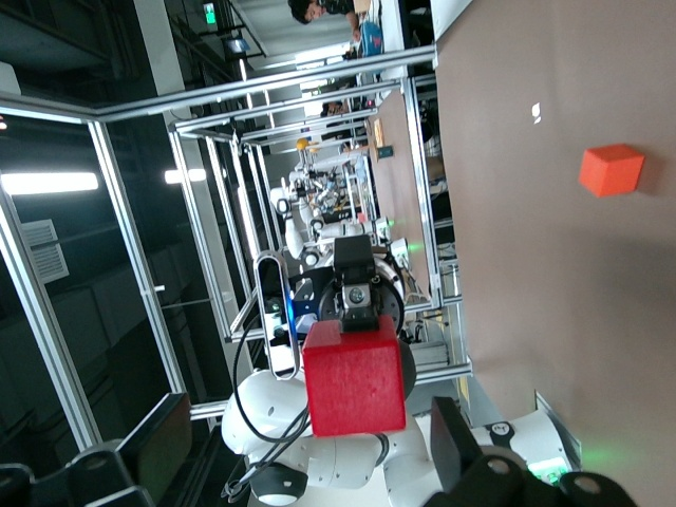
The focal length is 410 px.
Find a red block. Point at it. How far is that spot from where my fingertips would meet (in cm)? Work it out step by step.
Where the fingertips would meet: at (313, 404), depth ≈ 16.4 cm
Red block: at (353, 369), depth ≈ 22.1 cm
Ahead = object depth − fingertip depth = 22.1 − 16.4 = 5.7 cm
Right of the fingertips ≈ 1.8 cm
Down from the fingertips ≈ 0.2 cm
Distance = √(ahead² + right² + down²) = √(5.7² + 1.8² + 0.2²) = 6.0 cm
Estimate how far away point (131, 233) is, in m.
1.436
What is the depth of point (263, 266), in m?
0.377
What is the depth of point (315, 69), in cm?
132.7
